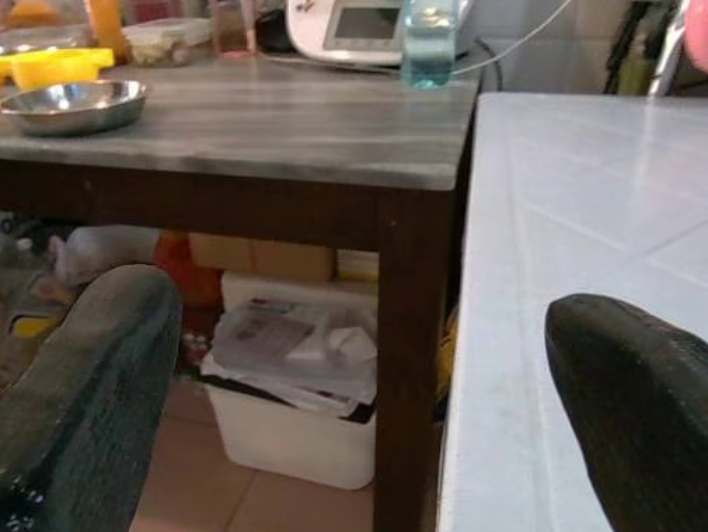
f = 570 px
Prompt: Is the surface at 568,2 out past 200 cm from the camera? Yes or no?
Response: No

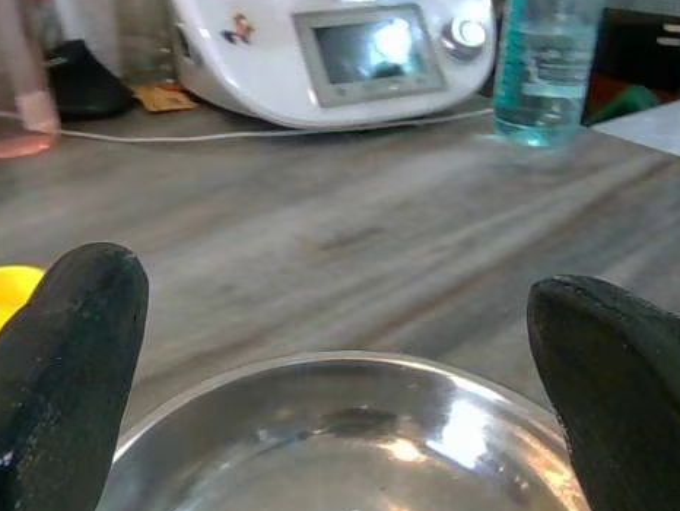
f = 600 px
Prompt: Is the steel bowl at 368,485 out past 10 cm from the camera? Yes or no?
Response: Yes

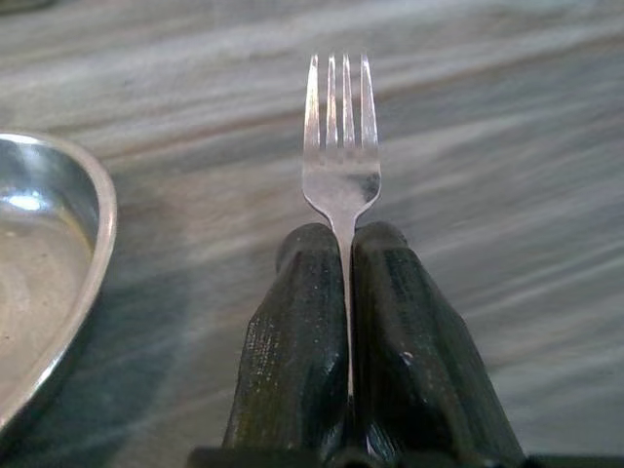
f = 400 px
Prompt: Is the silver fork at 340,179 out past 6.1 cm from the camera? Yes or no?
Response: Yes

